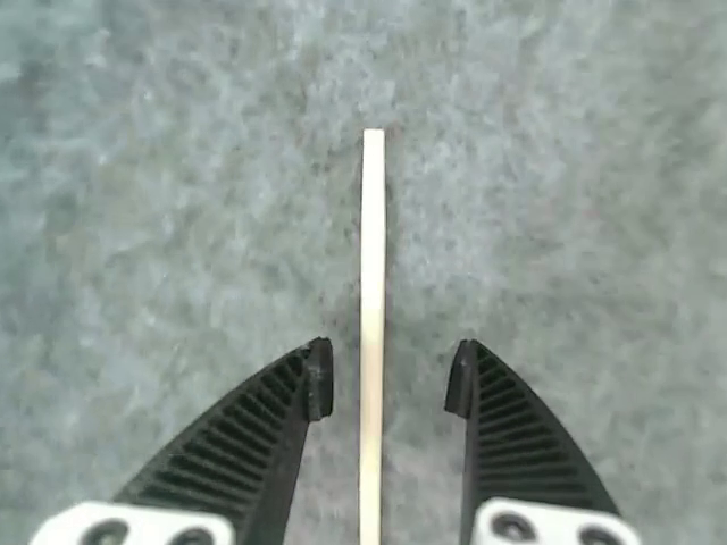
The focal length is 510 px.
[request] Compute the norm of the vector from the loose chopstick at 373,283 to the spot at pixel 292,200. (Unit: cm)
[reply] 2.7 centimetres.
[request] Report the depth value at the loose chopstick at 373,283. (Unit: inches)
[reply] 4.7 inches.
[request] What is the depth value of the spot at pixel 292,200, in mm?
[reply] 117 millimetres.
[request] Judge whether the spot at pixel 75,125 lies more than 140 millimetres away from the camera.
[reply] No.
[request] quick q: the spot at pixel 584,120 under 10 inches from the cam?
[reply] Yes.
